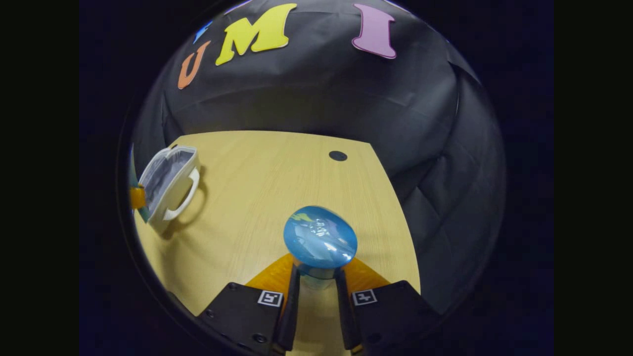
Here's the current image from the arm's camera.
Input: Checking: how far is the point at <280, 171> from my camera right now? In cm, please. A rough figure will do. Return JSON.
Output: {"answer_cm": 36}
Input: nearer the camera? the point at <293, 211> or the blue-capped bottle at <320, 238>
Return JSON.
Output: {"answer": "blue-capped bottle at <320, 238>"}
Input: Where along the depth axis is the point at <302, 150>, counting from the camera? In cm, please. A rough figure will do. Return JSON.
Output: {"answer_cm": 44}
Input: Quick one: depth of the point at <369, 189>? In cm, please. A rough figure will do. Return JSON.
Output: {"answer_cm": 34}
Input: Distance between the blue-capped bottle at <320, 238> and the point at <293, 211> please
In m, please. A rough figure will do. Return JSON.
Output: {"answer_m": 0.20}
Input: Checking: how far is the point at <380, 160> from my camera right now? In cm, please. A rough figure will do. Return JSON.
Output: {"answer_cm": 60}
